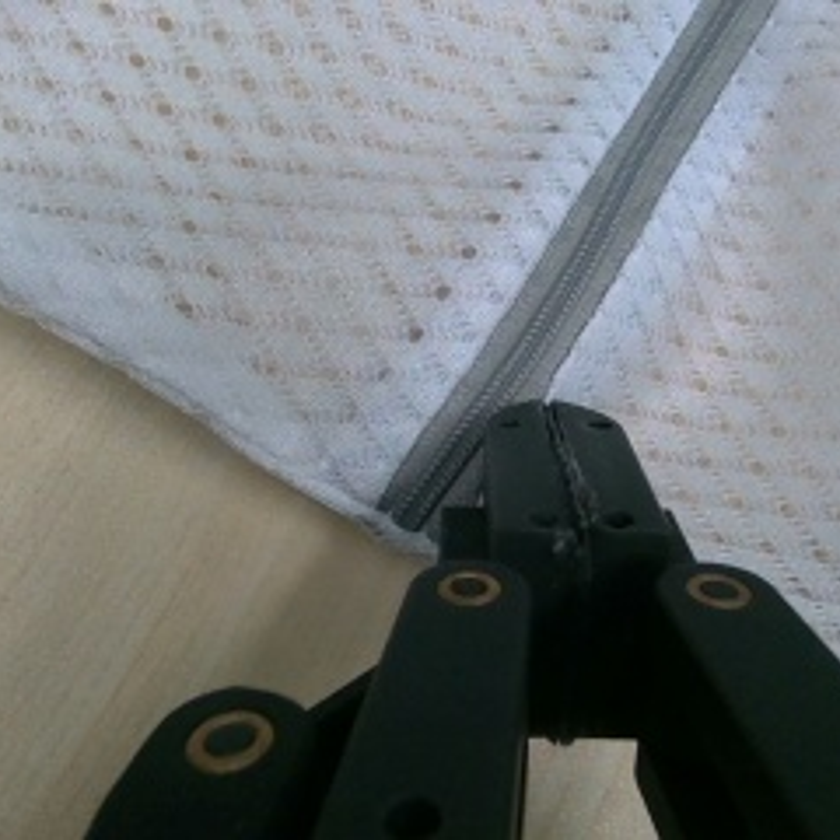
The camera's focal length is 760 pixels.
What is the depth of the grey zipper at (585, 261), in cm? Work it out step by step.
Real size ~ 1.1 cm
Edges: (553, 241), (612, 279)
Size in pixels = sqrt((612 - 553)**2 + (279 - 241)**2) = 70 px
Distance = focal length * real size / size in pixels = 760 * 1.1 / 70 = 11.9 cm
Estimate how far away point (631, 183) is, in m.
0.130
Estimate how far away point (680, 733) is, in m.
0.067
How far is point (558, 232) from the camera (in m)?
0.125
